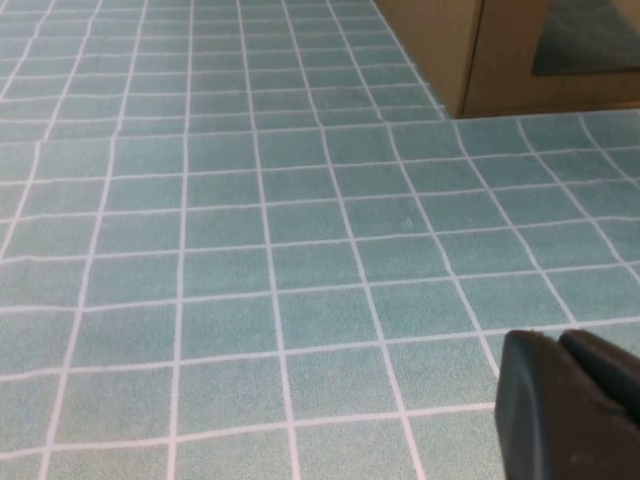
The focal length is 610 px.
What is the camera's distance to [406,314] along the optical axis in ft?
0.98

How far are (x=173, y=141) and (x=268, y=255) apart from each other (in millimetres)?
143

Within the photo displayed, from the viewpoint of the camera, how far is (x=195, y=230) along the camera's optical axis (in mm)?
351

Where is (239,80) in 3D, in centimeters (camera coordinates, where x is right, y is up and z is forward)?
(-6.5, 13.0, 50.3)

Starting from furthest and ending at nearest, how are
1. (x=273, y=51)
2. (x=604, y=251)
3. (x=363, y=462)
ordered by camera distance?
(x=273, y=51)
(x=604, y=251)
(x=363, y=462)

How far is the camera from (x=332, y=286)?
12.41 inches

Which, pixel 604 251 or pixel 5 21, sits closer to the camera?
pixel 604 251

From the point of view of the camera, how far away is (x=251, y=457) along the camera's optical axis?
241 mm

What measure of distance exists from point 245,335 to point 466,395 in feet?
0.34

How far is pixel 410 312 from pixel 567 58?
0.864ft

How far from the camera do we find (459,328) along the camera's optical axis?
11.50 inches

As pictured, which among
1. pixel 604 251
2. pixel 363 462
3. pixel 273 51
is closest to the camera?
pixel 363 462

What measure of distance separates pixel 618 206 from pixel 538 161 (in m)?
0.06

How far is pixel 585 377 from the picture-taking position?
3.76 inches

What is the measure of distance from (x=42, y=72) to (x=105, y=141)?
139 millimetres

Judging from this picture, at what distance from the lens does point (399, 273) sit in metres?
0.32

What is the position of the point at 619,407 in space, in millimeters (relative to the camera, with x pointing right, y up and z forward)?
(42, -24, 88)

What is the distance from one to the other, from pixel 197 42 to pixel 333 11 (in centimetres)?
14.6

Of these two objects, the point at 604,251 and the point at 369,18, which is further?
the point at 369,18

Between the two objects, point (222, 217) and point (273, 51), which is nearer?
point (222, 217)

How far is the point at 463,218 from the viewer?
0.36m

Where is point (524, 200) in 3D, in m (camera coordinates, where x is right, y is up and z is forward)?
(0.123, 0.024, 0.373)

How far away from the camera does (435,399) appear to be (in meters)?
0.26
